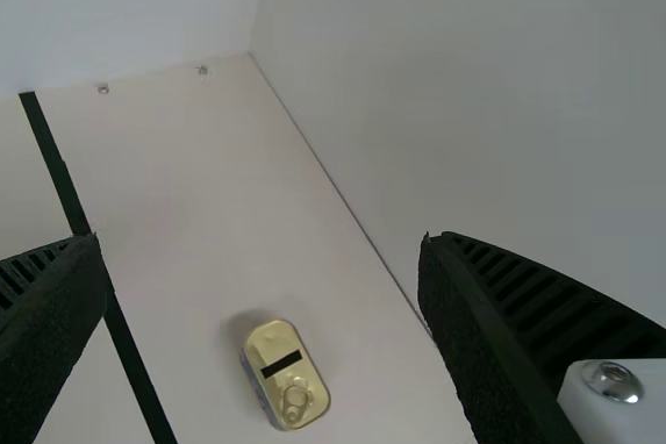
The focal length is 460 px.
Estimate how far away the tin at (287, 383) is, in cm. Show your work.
Actual size ≈ 10.1 cm
Edge pixels: (259, 325), (308, 424)
Apparent size = √((308 - 259)² + (424 - 325)²) = 110 px
Depth = focal length · actual size / apparent size = 460 · 10.1 / 110 = 42.2 cm
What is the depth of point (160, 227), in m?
0.526
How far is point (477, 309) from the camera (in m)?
0.083
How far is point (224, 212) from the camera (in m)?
0.557
